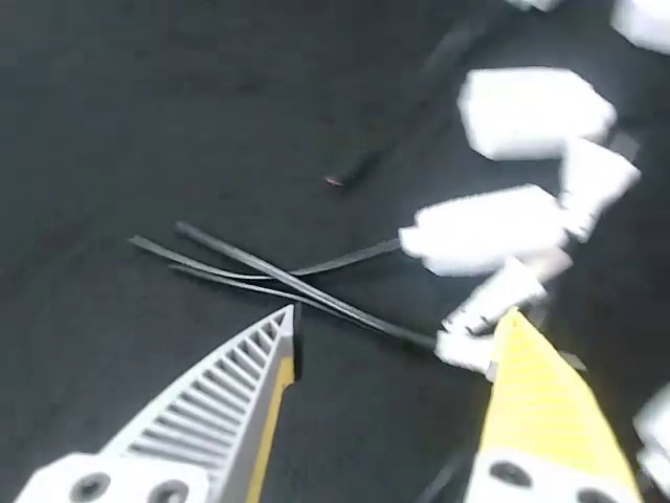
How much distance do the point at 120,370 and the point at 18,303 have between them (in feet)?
0.202

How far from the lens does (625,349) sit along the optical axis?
188 mm

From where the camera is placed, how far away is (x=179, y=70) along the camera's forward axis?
0.818ft

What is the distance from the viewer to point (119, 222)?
0.746 ft

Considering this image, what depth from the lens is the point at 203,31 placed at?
0.255 m

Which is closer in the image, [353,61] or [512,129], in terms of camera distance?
[512,129]

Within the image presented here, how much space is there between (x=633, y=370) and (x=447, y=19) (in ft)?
0.594

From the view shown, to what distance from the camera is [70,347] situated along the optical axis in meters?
0.212

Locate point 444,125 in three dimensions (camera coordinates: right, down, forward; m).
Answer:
(0.056, -0.057, 0.224)

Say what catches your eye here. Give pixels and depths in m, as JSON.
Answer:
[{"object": "plug", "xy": [484, 306], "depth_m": 0.187}]

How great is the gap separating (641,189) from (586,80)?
2.27 inches

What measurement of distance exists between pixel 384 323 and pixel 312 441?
5.5cm

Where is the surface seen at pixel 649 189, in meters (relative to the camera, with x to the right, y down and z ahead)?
(0.140, -0.025, 0.205)

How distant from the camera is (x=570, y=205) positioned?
0.640ft

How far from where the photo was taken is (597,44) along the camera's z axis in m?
0.228

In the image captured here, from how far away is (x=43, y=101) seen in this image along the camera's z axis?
25.3 cm

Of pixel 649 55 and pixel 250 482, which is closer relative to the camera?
pixel 250 482

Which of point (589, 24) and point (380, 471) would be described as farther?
point (589, 24)
